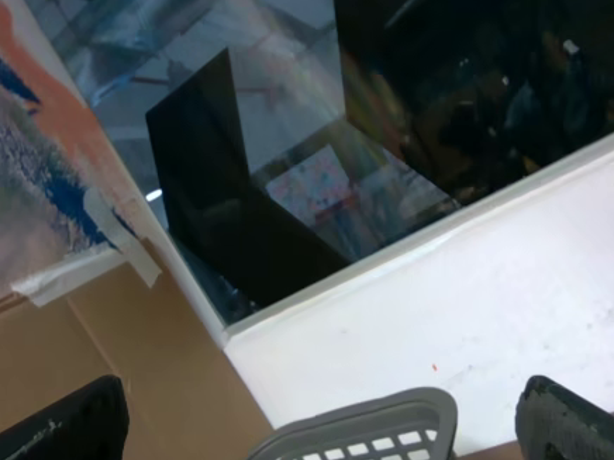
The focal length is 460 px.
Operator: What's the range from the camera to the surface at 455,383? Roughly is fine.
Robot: 738 millimetres
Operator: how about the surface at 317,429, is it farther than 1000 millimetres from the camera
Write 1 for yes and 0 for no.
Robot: 0
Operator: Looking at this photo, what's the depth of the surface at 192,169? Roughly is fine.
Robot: 823 millimetres
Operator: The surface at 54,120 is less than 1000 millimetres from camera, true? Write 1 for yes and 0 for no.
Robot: 1
